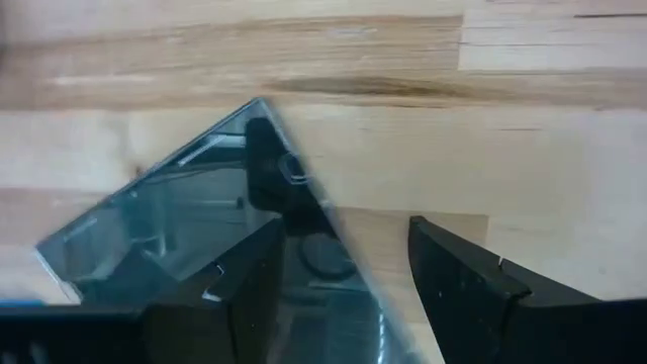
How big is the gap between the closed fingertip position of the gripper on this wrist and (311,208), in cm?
1.9

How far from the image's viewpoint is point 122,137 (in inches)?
4.46

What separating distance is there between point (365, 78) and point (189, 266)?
98 mm

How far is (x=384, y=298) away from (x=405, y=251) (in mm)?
22

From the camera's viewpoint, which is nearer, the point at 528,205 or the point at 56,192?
the point at 528,205

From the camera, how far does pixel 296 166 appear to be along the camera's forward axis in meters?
0.113

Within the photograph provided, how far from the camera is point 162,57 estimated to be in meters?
0.103

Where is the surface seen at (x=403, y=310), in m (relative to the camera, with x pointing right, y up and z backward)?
(0.031, -0.048, -0.123)

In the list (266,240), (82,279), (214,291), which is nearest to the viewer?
(214,291)

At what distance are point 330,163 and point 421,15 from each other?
0.050m

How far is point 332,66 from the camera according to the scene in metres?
0.098

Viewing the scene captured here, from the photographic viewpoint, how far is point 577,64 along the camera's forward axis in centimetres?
8.8

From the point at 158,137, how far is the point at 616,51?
13.8 centimetres

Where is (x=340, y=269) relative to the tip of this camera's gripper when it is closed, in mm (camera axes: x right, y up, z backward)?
(-4, -14, -14)

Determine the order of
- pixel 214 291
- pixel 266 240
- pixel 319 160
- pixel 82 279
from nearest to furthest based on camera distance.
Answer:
pixel 214 291 < pixel 266 240 < pixel 319 160 < pixel 82 279

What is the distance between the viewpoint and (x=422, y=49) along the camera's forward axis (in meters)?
0.093

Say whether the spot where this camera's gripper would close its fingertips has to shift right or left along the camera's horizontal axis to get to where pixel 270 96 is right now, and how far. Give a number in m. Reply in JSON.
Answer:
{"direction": "left", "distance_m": 0.027}

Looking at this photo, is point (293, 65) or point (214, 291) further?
point (293, 65)

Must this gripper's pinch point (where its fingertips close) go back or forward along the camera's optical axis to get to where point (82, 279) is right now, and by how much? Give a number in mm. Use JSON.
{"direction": "forward", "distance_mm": 29}

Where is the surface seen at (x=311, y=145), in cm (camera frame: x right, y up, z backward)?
(-0.3, 1.2, -10.7)

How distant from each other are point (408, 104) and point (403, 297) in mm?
70

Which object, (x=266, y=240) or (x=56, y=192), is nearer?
(x=266, y=240)

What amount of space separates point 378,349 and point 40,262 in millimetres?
147

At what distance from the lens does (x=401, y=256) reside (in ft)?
0.383

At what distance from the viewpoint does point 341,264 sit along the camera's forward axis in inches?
4.80

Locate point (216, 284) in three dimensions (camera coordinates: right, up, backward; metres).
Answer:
(-0.020, -0.020, -0.063)

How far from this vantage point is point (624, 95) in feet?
0.286
